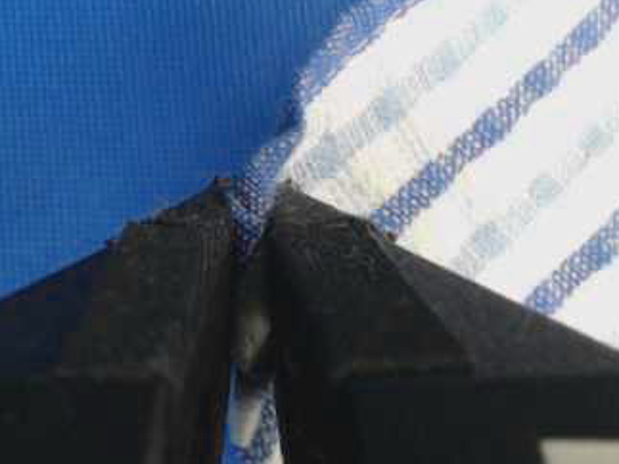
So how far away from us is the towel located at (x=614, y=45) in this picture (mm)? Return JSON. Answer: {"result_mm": 217}
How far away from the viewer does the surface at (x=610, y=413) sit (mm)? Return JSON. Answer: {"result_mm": 78}
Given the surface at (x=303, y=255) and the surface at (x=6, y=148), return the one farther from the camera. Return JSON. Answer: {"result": "surface at (x=6, y=148)"}
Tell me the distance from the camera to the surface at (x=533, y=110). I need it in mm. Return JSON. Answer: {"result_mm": 211}
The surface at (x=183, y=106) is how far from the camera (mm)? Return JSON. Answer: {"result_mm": 206}
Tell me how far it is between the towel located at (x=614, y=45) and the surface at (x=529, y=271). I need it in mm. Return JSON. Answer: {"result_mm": 44}
